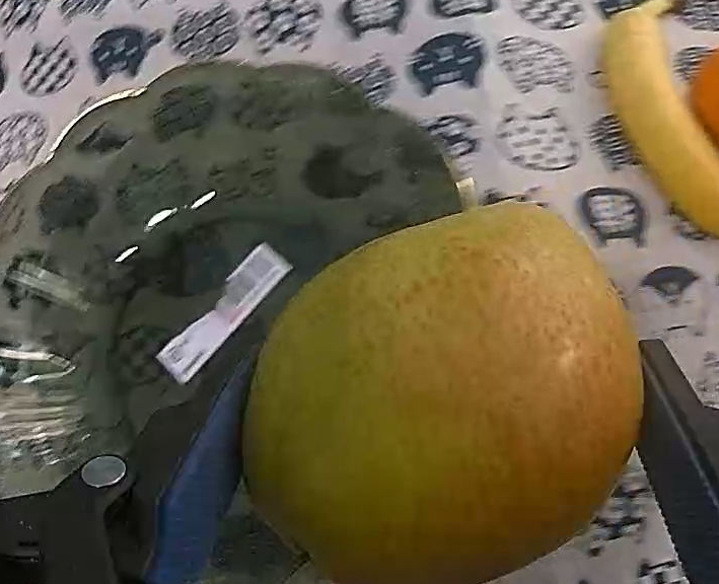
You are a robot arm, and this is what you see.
Q1. More than 40 mm between the camera and the large yellow-green pear located at 444,400?
A1. Yes.

Q2. Which of these two is further from the camera: the surface at 194,520, the surface at 697,47?
A2. The surface at 697,47 is deeper.

Q3. How far back from the lens is the cat-print tablecloth located at 342,26, in mm?
A3. Maybe 320 mm.

Q4. the depth at the surface at 485,286, in mm?
A4. 90 mm, roughly.

Q5. Work out how far the surface at 410,22 is from the camera's viewpoint. In mm, please.
A5. Somewhere near 311 mm.

